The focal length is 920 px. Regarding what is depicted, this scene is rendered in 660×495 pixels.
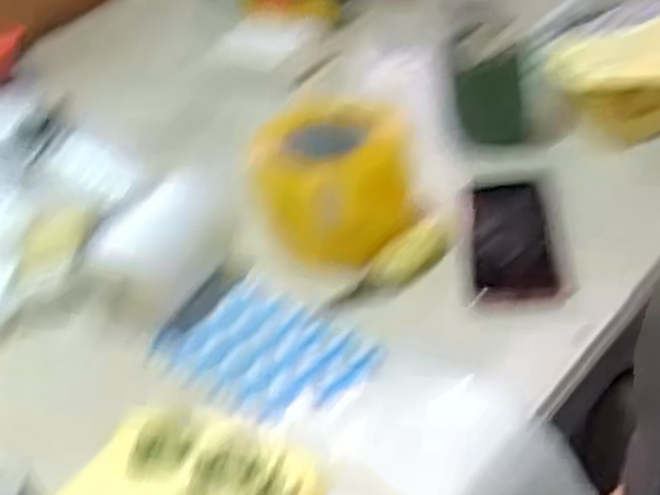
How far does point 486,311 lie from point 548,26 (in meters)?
0.477

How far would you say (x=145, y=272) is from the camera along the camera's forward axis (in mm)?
750

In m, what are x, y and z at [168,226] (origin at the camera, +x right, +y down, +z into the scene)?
(-0.134, -0.017, 0.757)

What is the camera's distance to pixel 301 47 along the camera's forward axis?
41.88 inches

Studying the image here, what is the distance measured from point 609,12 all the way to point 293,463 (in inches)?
26.96

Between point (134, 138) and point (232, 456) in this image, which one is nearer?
point (232, 456)

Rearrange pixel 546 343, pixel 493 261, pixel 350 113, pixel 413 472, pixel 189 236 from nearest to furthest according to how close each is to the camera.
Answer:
pixel 413 472, pixel 546 343, pixel 189 236, pixel 350 113, pixel 493 261

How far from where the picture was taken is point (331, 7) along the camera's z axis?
114.8cm

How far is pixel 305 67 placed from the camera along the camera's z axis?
3.489 feet

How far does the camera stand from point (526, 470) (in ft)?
1.968

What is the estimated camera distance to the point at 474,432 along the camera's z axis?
624 mm

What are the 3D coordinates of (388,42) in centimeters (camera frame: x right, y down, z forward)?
(6.8, -23.8, 109.8)

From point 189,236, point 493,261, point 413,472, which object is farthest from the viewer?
point 493,261

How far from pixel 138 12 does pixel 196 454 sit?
2.678ft

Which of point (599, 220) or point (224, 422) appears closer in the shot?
point (224, 422)

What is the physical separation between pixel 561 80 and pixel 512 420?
38.0 centimetres

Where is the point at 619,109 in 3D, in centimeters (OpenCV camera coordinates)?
(25.6, -12.1, 83.8)

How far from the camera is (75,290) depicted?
74.6cm

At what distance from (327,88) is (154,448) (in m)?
0.538

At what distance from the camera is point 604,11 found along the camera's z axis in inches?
42.21

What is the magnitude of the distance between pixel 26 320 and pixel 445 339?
346mm

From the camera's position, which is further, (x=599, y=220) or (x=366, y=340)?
(x=599, y=220)

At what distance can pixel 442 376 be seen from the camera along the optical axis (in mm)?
669
